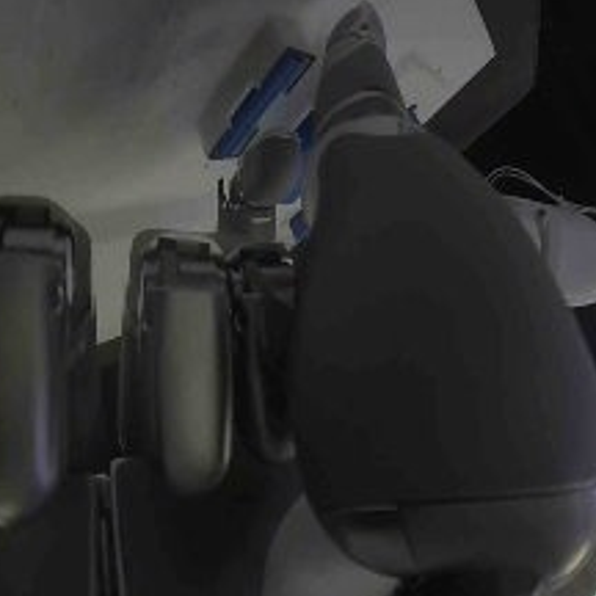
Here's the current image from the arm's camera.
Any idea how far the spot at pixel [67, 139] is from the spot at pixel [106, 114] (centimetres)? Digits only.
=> 1.6
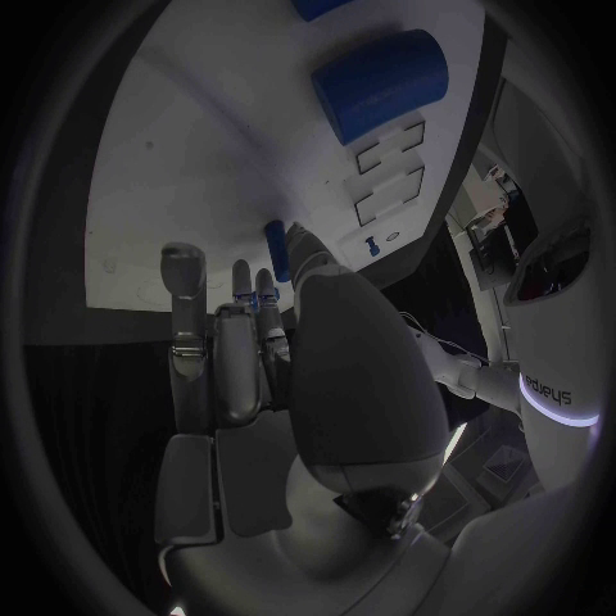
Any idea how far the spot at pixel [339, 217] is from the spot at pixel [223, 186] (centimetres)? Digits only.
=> 12.3
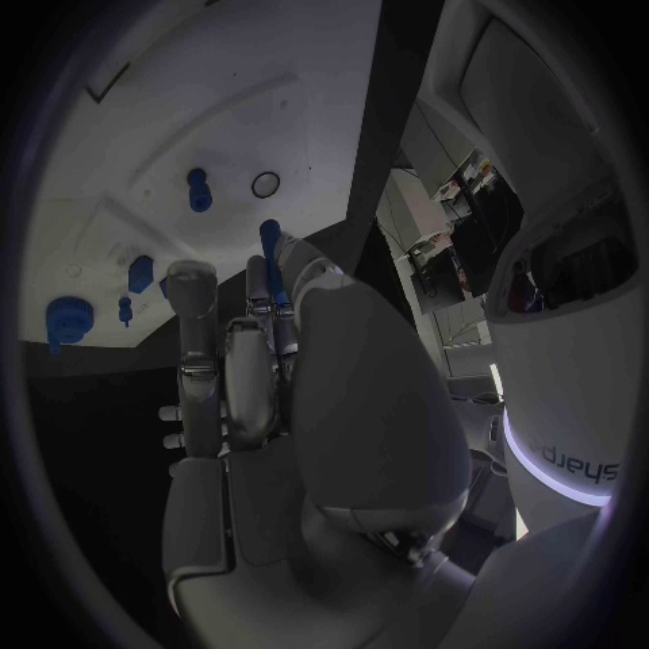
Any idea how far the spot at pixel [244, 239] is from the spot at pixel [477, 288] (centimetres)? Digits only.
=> 115.6
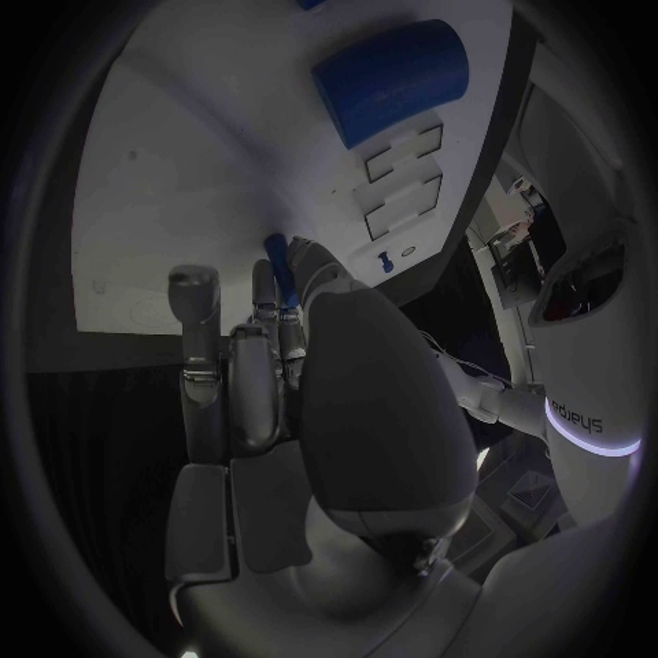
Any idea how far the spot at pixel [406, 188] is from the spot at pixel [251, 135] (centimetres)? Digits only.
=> 10.7
